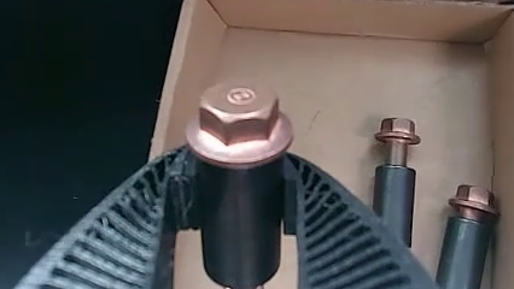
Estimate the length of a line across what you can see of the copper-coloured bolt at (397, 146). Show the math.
Actual span ≈ 2.0 cm
Edges: (397, 118), (397, 165)
Apparent span = 165 - 118 = 47 px
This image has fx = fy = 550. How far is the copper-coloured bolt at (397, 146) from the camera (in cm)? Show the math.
Depth = focal length × actual span / apparent span = 550 × 2.0 / 47 = 23.4 cm
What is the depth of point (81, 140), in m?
0.294
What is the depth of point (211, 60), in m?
0.282
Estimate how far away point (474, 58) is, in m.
0.260
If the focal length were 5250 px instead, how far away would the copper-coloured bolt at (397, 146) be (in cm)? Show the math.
Depth = focal length × actual span / apparent span = 5250 × 2.0 / 47 = 223.4 cm
